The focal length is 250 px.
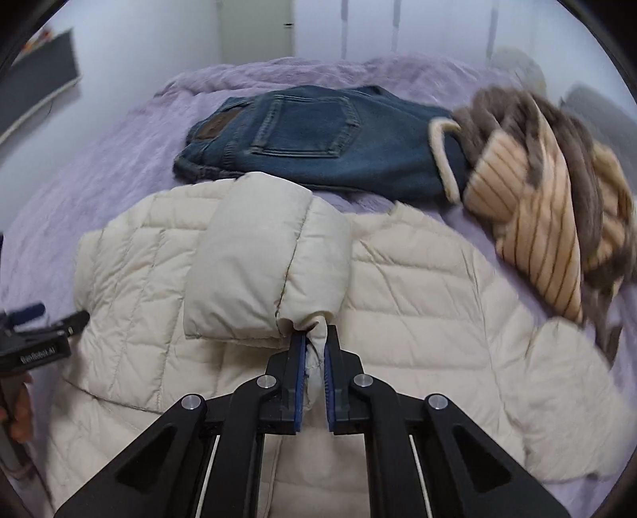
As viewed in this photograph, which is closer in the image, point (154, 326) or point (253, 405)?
point (253, 405)

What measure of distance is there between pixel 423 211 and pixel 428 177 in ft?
0.14

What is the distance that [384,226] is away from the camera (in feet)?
0.70

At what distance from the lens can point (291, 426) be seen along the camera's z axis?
62mm

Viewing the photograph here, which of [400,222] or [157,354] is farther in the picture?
[400,222]

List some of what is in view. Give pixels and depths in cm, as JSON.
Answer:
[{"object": "jacket sleeve", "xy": [263, 255], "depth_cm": 11.2}, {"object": "cream quilted puffer jacket", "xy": [418, 287], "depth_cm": 18.3}]

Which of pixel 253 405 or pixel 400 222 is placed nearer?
pixel 253 405

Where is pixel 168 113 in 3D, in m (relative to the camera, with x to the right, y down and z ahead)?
(-0.399, -0.438, 0.490)

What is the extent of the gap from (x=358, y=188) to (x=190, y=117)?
469mm

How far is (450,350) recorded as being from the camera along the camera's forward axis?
0.507 feet

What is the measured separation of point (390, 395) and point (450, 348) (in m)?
0.12

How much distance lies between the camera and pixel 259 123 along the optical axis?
0.905ft

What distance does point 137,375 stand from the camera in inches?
5.28

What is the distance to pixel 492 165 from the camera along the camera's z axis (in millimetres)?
215

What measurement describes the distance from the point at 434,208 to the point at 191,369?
0.30 meters

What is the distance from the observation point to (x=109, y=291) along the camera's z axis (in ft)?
0.54

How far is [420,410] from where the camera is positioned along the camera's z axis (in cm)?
6.4

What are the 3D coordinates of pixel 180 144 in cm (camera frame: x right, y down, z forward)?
(-24.4, -23.5, 36.2)
